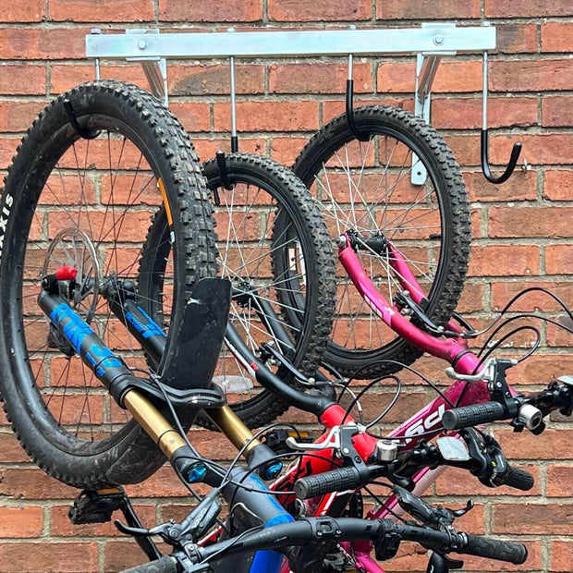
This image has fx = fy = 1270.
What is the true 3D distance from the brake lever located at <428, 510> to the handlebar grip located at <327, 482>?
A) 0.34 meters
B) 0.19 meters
B
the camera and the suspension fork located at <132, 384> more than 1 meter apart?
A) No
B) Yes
B
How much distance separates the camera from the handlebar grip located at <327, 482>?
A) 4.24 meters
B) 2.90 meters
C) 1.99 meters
C
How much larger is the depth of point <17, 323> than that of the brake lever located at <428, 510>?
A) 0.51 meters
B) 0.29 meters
A
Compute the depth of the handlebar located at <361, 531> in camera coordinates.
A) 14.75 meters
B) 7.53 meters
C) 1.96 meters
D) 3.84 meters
C
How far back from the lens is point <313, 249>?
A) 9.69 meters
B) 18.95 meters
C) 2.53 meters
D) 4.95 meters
C
